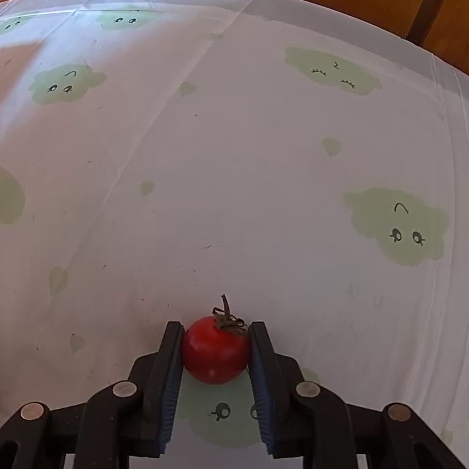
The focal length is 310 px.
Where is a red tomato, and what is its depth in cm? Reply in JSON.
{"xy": [216, 347], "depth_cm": 10.5}
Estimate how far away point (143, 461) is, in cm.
10.4
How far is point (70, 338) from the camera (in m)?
0.122
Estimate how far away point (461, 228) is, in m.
0.139
